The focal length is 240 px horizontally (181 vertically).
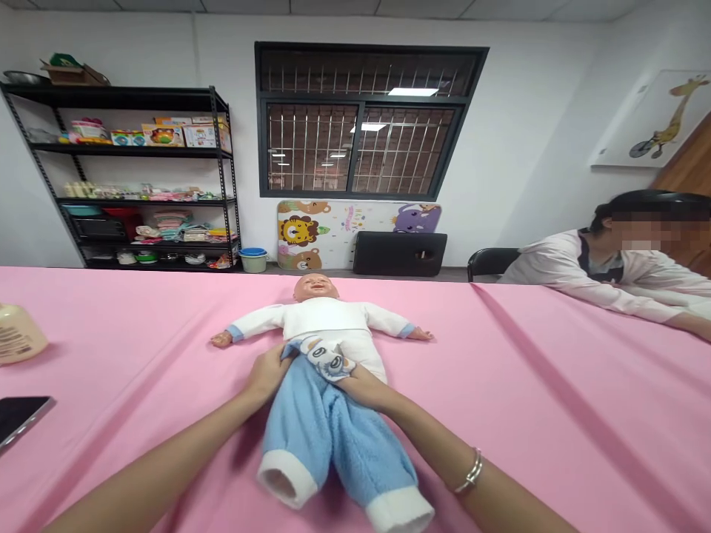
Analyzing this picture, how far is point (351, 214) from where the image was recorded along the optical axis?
2.38 meters

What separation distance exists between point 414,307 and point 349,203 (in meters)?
1.90

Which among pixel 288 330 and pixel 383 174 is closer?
pixel 288 330

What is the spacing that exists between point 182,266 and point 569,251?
2673mm

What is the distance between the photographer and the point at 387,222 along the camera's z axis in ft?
8.38

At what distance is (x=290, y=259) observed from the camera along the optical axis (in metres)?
2.27

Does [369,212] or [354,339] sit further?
[369,212]

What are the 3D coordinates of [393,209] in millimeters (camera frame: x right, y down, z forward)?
(353, -761, 2542)

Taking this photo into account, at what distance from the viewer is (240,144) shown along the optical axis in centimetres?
182.3

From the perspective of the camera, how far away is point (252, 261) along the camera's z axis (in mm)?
2095

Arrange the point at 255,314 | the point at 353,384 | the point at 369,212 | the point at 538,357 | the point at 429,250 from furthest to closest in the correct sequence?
the point at 429,250 → the point at 369,212 → the point at 538,357 → the point at 255,314 → the point at 353,384

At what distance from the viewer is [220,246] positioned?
2015mm

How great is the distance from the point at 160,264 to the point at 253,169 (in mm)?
1583

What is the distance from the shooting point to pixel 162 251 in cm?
198.7

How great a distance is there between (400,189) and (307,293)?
2.43 metres

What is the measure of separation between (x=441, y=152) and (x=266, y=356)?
8.956ft

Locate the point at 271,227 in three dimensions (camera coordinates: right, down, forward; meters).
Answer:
(-0.804, -0.505, 2.168)

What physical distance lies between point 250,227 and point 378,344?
2112 mm

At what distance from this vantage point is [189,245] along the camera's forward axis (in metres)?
1.98

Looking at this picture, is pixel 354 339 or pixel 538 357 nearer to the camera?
pixel 354 339

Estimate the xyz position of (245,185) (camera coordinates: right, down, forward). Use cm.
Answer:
(-99.1, -99.3, 198.2)

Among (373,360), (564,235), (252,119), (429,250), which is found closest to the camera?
(373,360)

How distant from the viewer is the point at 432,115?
2.24 m
